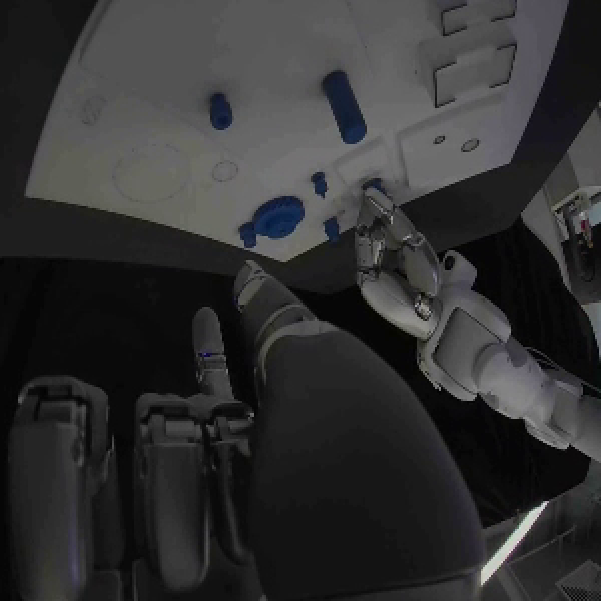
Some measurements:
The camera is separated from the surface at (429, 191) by 36.4 centimeters.
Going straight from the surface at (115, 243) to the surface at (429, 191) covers 40.9 centimeters.
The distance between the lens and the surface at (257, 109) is 16.1 centimeters.
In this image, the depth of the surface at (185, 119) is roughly 14.6 centimeters.
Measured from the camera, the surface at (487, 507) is 90.8 centimeters away.
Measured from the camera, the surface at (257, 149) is 19.7 centimeters away.
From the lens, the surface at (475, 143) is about 25.8 centimeters away.
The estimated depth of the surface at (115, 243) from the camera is 25.1 centimeters.
